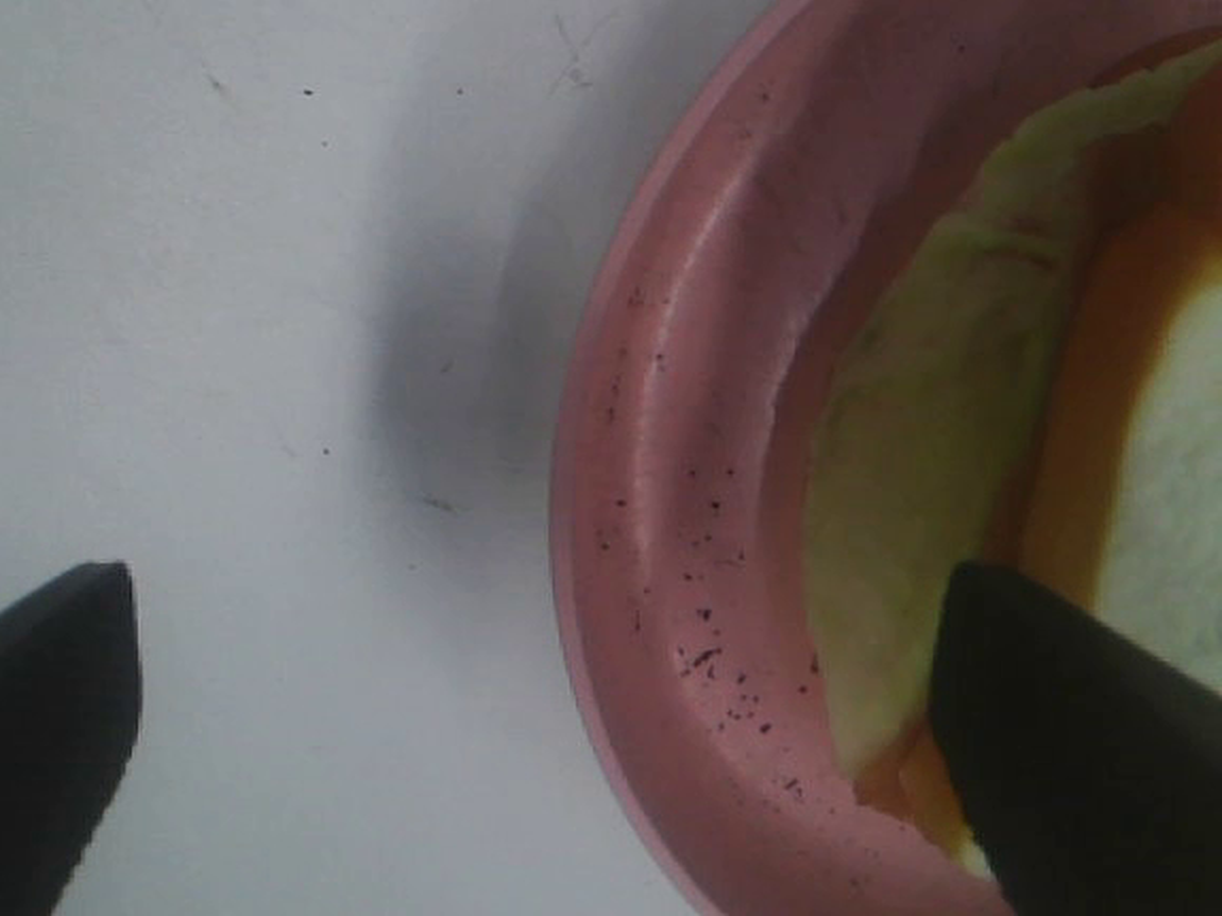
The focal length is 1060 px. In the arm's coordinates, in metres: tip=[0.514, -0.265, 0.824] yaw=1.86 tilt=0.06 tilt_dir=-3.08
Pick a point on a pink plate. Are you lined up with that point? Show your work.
Pink plate: at (846, 124)
Going straight down, the gripper lands at: (528, 412)
Error right in the picture ≈ 0.051 m
Error up in the picture ≈ 0.052 m
Picture right, in the arm's axes = (cos(yaw), sin(yaw)) = (cos(1.86), sin(1.86)) = (-0.285, 0.958)
Picture up, in the arm's axes = (-sin(yaw), cos(yaw)) = (-0.958, -0.285)
Move = error right × picture right + error up × picture up = 0.051 × (-0.285, 0.958) + 0.052 × (-0.958, -0.285) = (-0.064, 0.034) m
Goal = tip + move = (0.514, -0.265) + (-0.064, 0.034) = (0.450, -0.231) m
Distance to move = √((-0.064)² + 0.034²) = 0.072 m
Lined up (within 0.02 m)? 0.072 ≥ 0.02, so no
